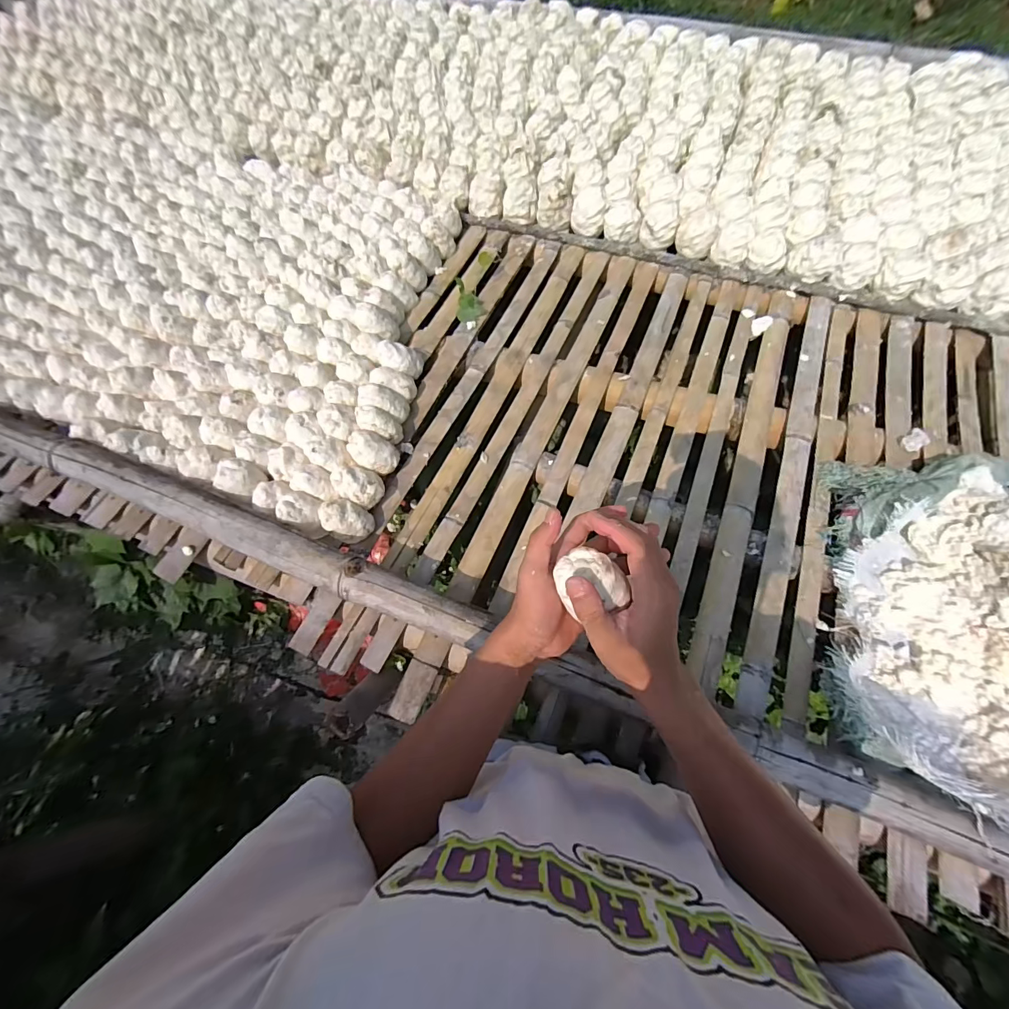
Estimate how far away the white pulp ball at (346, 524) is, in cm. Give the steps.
Edges: (319, 507), (373, 531)
Real span: about 9.6 cm
Span in pixels = sqrt((373 - 319)^2 + (531 - 507)^2) = 59 px
Focal length: about 430 px
Distance from the camera = focal length * real span / span in pixels = 430 * 9.6 / 59 = 70.0 cm
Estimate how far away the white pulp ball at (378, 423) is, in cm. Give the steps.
Edges: (354, 411), (403, 434)
Real span: about 9.7 cm
Span in pixels = sqrt((403 - 354)^2 + (434 - 411)^2) = 54 px
Distance from the camera = focal length * real span / span in pixels = 430 * 9.7 / 54 = 77.2 cm
